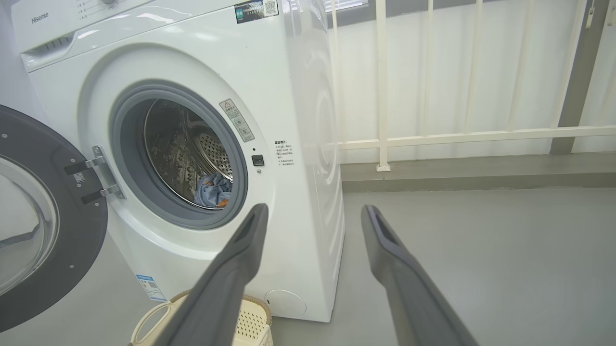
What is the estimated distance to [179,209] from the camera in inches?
23.23

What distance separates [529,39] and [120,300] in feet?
5.786

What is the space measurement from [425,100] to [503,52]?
34.2 cm

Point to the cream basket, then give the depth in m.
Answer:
[250,322], 0.526 m

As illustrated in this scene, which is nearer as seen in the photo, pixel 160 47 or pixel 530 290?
pixel 160 47

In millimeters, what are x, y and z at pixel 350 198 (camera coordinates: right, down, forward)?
(204, 126, 1084)

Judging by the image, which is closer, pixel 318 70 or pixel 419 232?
pixel 318 70

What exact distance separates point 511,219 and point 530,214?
0.078 meters

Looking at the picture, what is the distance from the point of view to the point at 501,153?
1089 mm

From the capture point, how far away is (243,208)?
1.661ft

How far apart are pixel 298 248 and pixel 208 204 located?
30.1 centimetres

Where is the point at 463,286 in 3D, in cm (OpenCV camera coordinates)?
(40.5, 29.8, 59.3)

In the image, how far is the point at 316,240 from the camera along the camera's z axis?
18.34 inches

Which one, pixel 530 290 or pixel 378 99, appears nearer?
pixel 530 290

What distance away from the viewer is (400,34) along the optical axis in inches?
38.81

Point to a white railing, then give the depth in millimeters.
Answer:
(433, 137), 1080 millimeters

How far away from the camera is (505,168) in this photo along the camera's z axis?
0.983 meters

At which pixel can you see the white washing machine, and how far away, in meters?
[299, 71], 0.392 meters

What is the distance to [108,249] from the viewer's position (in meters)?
1.020

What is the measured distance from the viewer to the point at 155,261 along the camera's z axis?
614 millimetres
